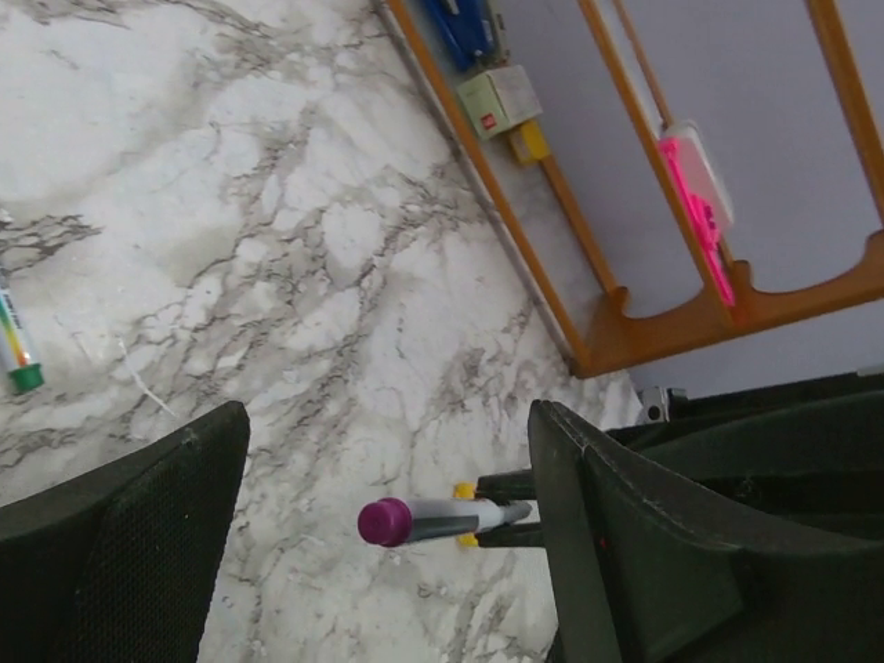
Judging sizes from this photo as if everything were the same distance away, would you underestimate or overestimate the size of the green cap at (26, 376) relative to the magenta cap at (384, 517)?
=> underestimate
If x runs from the photo's left edge rightward, is the magenta cap at (384, 517)'s x minus the green cap at (26, 376)'s x positive?
=> yes
If a pointer landed on the green cap at (26, 376) when it was meant for the magenta cap at (384, 517), which direction would correct it, right or left?
=> right
By the rule that equal-sized things look smaller with distance, which of two equal-sized objects at these positions would seem smallest, the green cap at (26, 376) or the magenta cap at (384, 517)?
=> the green cap
